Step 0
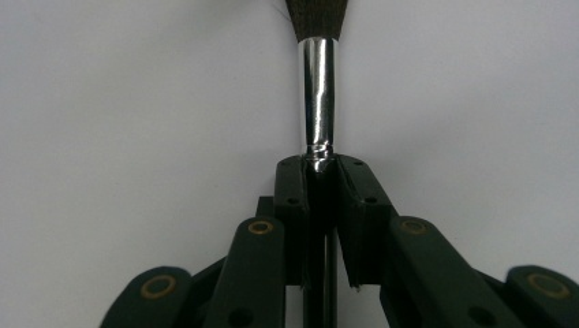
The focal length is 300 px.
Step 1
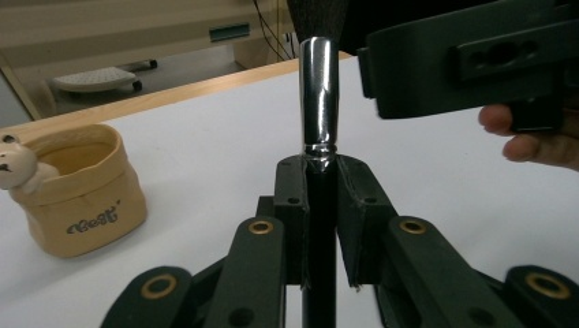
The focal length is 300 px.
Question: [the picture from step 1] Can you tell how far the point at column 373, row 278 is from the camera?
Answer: roughly 7.9 centimeters

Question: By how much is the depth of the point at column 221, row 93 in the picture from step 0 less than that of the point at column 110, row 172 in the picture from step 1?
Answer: 10.3 centimeters

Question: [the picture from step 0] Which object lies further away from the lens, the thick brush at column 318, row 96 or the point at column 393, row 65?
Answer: the point at column 393, row 65

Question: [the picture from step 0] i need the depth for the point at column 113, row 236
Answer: roughly 11.1 centimeters

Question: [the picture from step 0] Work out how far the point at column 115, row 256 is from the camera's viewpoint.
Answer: roughly 11.1 centimeters

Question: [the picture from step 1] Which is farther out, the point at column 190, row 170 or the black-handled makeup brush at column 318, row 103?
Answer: the point at column 190, row 170

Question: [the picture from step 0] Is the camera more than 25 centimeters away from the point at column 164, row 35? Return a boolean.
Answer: false

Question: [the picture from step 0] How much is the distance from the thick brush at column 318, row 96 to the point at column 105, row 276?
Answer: roughly 10.2 centimeters

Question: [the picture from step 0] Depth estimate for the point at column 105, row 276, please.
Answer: roughly 11.0 centimeters

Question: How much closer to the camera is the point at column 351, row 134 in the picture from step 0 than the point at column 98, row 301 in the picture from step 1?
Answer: 9.8 centimeters

